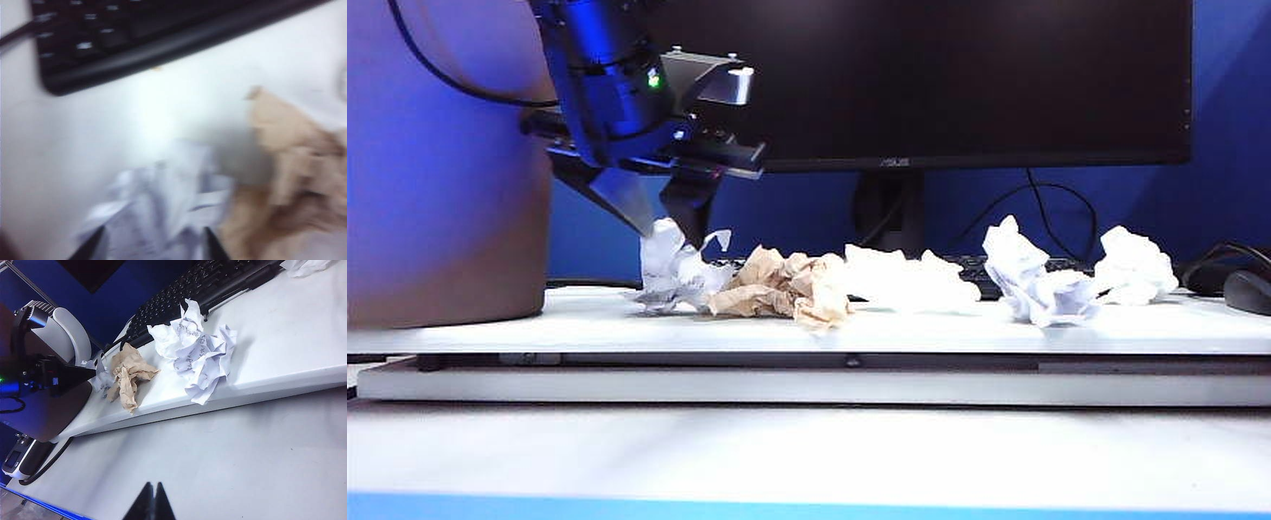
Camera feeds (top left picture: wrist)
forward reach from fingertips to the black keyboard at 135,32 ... 126 millimeters.
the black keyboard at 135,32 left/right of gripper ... Left.
